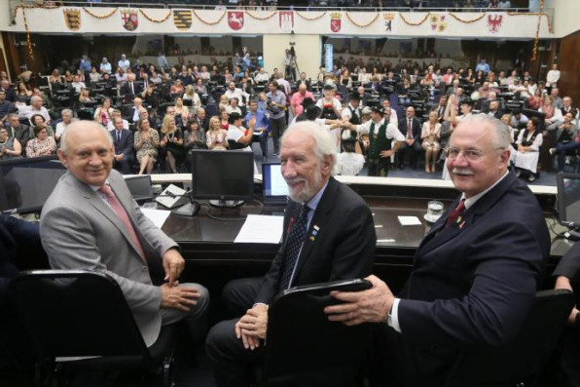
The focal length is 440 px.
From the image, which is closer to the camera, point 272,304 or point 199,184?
point 272,304

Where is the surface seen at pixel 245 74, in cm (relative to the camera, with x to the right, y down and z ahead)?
(-145, -396, 1466)

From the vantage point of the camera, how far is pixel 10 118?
6775 millimetres

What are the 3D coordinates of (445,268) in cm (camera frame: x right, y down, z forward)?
(58, 28, 161)

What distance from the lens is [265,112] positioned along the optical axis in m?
8.57

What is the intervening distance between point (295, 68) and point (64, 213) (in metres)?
15.2

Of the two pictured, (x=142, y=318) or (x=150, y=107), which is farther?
(x=150, y=107)

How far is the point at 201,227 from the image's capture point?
2.77m

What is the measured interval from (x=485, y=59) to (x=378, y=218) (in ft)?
60.9

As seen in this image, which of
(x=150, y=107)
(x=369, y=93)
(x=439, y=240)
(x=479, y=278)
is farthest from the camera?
(x=369, y=93)

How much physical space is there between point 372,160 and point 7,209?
436 cm

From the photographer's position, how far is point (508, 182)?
158cm

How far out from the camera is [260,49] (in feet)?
65.8

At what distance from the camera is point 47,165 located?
2.99 metres

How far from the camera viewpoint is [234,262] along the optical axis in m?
2.59

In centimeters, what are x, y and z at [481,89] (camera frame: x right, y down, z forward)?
(472, -257, 1048)

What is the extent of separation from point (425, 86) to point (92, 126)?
1275 cm

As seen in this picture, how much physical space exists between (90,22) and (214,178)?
49.7 feet

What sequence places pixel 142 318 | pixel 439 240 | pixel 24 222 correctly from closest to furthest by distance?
pixel 439 240 → pixel 142 318 → pixel 24 222

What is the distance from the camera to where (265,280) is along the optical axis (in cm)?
222

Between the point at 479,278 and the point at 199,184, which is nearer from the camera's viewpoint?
the point at 479,278

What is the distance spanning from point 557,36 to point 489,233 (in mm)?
16281

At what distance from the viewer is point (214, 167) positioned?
2993mm
